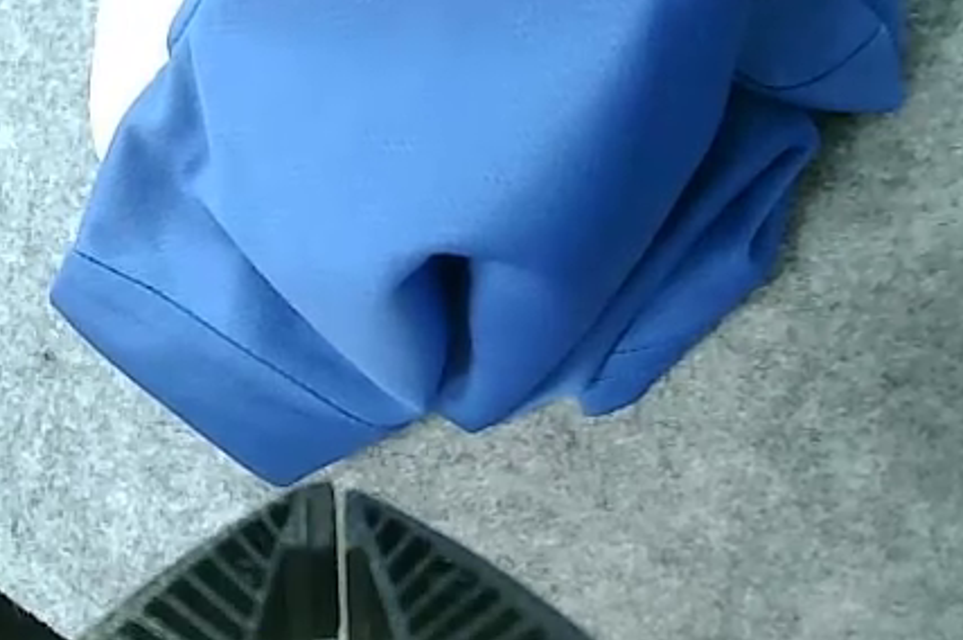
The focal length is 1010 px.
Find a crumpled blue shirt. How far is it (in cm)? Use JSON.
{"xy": [510, 113], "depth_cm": 14.7}
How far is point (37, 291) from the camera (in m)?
0.332
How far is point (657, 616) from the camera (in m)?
0.234
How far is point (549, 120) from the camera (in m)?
0.144
